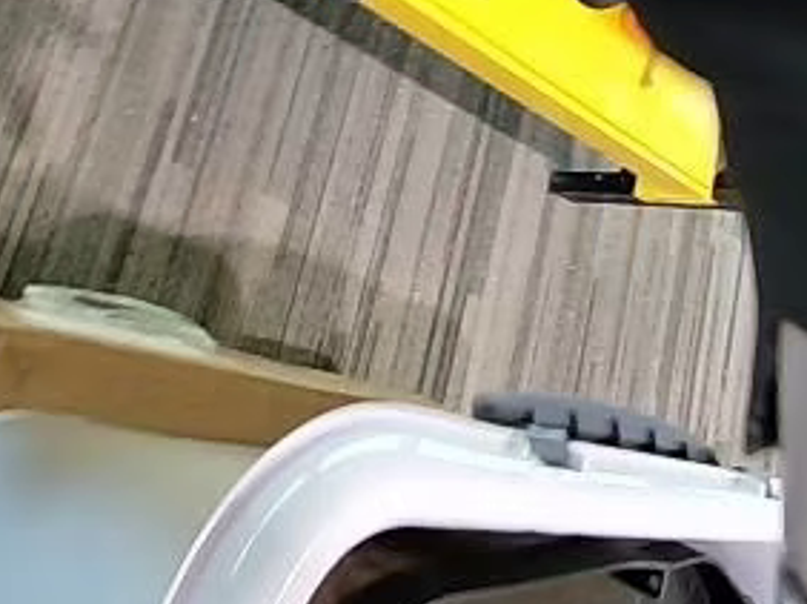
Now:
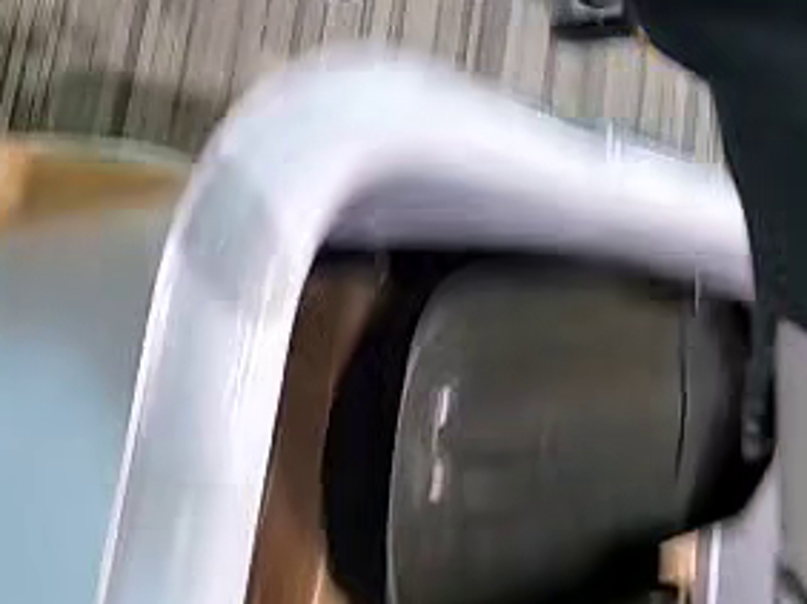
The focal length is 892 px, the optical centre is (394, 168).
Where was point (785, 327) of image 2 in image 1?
on the gripper
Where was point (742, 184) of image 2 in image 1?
on the gripper
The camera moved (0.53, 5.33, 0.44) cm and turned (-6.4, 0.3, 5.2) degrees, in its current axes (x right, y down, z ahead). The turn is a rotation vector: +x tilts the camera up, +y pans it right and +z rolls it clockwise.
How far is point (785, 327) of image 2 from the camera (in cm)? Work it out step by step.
Same point in image 1: it moves with the camera, so can't triangulate
Depth by eye ≈ 7.2 cm
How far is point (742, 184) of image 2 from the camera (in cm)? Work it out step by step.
Same point in image 1: it moves with the camera, so can't triangulate
Depth by eye ≈ 6.9 cm
